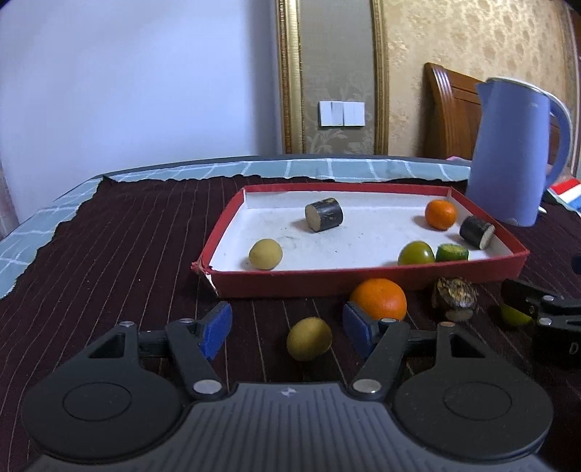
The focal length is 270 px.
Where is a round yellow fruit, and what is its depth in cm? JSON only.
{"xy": [265, 254], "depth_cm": 24.1}
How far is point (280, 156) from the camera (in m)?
0.659
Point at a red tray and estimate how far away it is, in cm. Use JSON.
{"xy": [255, 212], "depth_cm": 36.4}
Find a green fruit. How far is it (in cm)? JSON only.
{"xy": [418, 251], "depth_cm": 22.0}
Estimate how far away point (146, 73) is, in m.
0.726
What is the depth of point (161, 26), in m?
0.648
